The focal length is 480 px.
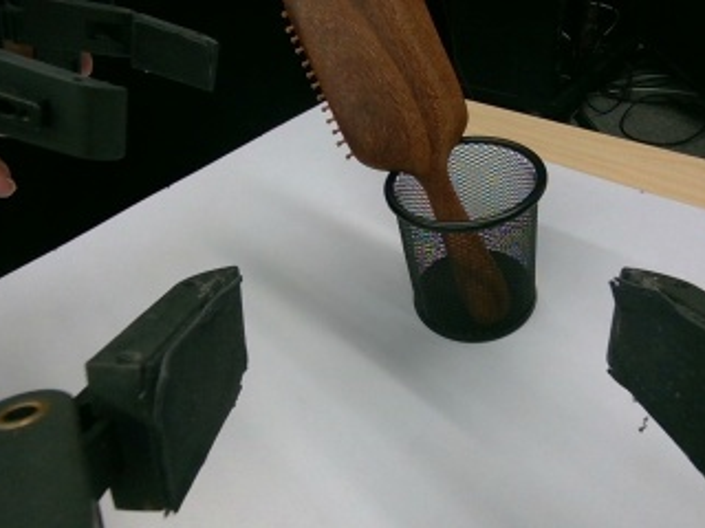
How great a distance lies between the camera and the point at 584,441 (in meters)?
0.239

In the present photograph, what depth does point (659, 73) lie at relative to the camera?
167.6 centimetres

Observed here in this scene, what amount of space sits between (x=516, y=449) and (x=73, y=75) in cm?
24.6

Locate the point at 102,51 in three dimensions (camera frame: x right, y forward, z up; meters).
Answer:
(-0.111, 0.220, 0.095)

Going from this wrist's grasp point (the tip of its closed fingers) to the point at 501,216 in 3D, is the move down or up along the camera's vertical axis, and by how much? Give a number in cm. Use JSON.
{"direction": "up", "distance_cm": 3.0}

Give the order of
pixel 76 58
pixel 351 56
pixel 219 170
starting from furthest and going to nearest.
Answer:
pixel 219 170
pixel 351 56
pixel 76 58

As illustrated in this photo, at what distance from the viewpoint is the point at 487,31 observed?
1.575m

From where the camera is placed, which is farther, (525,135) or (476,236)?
(525,135)

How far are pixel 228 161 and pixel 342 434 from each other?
0.376m

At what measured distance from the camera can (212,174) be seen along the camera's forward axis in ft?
1.765

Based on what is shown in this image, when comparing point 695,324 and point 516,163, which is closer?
point 695,324

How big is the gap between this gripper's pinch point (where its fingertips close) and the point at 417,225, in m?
0.137

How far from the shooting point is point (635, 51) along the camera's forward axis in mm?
1753

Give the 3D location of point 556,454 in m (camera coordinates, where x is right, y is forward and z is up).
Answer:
(0.104, 0.238, -0.098)

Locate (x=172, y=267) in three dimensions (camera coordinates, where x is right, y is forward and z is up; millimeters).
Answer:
(-157, 431, -3)

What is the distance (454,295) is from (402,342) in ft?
0.181

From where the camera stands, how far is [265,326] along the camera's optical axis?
35.2 centimetres

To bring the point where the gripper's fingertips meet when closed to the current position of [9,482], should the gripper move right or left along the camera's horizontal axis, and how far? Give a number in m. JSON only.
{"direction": "left", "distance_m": 0.051}

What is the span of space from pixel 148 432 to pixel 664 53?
200.6cm

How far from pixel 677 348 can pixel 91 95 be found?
0.154 m

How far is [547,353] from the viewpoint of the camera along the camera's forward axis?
0.924 feet

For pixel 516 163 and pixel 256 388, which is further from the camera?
pixel 256 388

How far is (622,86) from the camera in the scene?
168.0 centimetres

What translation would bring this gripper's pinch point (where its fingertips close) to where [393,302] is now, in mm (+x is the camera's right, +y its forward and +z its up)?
(13, 229, -21)

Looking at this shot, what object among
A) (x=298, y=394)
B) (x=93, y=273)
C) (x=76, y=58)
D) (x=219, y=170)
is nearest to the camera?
(x=76, y=58)

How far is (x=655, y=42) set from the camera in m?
1.612

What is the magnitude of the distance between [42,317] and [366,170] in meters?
0.313
